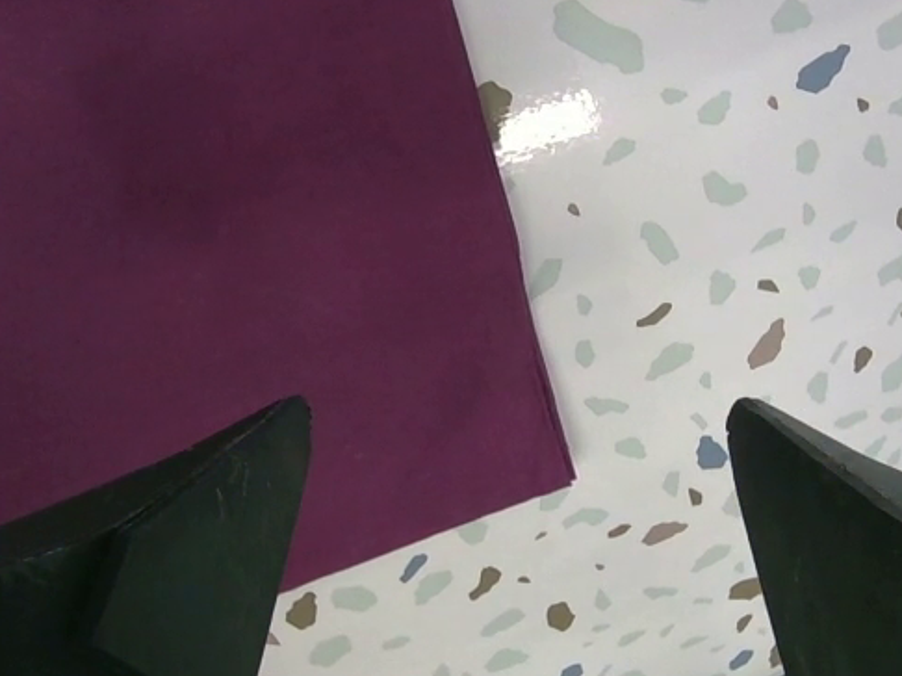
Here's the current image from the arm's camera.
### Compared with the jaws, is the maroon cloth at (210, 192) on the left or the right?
Left, no doubt.

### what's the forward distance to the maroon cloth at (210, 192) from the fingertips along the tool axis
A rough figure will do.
7 cm forward.

